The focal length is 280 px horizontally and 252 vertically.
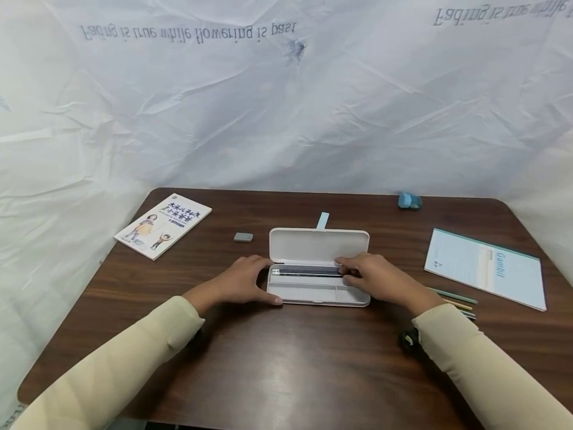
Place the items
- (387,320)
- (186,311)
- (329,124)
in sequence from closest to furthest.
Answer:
(186,311) → (387,320) → (329,124)

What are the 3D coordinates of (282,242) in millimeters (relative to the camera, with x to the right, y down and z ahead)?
(-8, 65, 583)

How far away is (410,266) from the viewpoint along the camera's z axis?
61.2cm

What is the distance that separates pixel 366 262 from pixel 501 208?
524 mm

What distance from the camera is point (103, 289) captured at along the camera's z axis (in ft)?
1.856

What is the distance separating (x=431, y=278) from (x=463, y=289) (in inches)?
2.37

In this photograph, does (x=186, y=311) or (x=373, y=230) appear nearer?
(x=186, y=311)

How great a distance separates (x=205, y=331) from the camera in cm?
51.0

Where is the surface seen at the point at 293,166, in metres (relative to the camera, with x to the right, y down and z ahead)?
(0.017, -0.140, 0.718)

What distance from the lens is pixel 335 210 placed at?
756mm

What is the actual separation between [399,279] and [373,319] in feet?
0.415

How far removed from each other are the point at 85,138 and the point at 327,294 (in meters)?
0.608

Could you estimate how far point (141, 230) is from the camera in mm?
683

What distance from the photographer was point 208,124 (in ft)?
2.059

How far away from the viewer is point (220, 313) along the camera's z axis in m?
0.540

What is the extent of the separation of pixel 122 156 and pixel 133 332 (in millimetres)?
486

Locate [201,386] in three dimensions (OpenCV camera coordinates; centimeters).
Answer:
(-14.0, 31.3, 44.8)

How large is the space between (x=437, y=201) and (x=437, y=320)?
45.8 cm

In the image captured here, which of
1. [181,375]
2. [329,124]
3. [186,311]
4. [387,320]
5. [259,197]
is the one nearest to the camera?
[186,311]

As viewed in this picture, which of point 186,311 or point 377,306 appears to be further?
point 377,306

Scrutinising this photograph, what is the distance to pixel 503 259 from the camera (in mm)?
629

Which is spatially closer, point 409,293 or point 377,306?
point 409,293

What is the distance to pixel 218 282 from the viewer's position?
47.4 cm
